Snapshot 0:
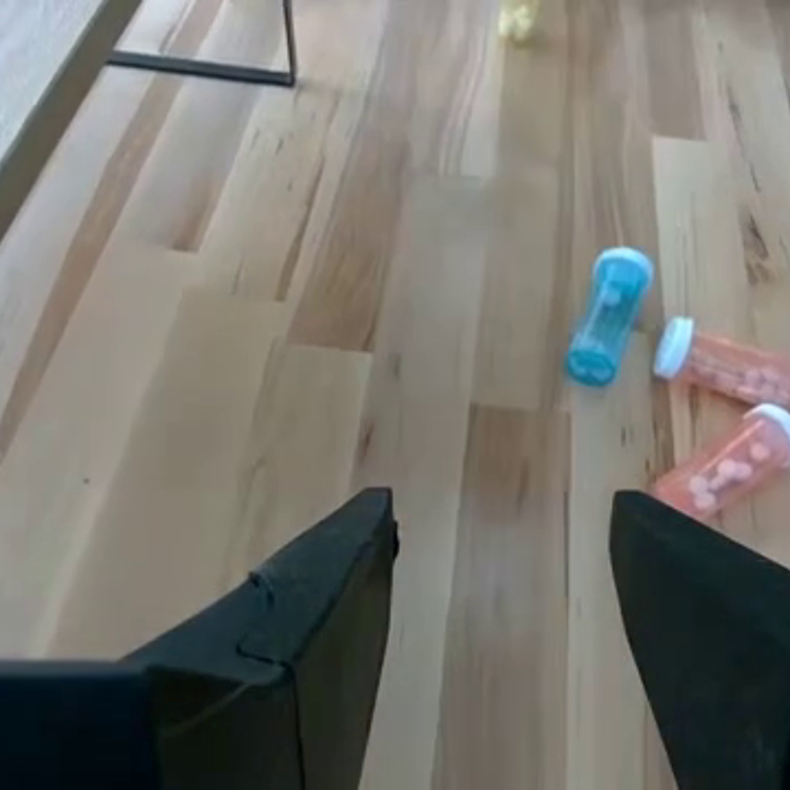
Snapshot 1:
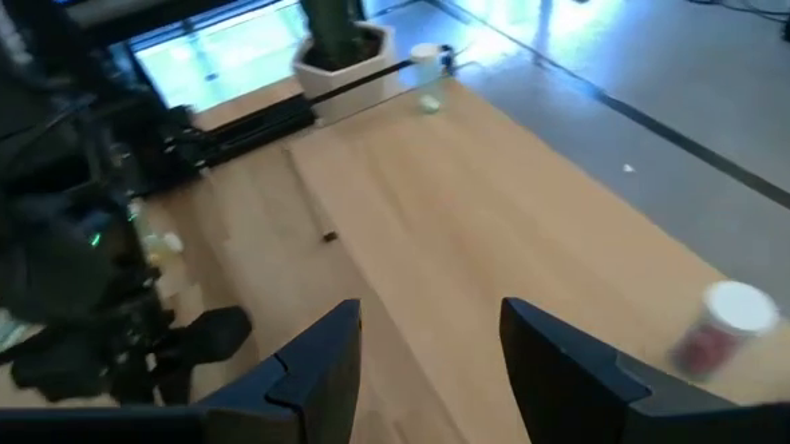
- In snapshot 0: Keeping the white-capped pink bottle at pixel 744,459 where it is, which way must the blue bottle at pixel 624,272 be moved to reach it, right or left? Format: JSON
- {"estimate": "right"}
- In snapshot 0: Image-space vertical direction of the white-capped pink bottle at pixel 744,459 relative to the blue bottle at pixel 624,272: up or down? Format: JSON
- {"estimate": "down"}
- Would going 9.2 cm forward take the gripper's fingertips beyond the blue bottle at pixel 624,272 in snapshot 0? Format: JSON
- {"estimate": false}
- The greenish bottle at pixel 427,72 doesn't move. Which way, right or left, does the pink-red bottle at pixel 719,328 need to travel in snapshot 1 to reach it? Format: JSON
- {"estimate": "left"}
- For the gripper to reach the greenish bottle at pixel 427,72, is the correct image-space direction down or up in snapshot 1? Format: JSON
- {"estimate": "up"}
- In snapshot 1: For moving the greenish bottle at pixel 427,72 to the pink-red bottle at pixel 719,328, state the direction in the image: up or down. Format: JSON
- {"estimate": "down"}
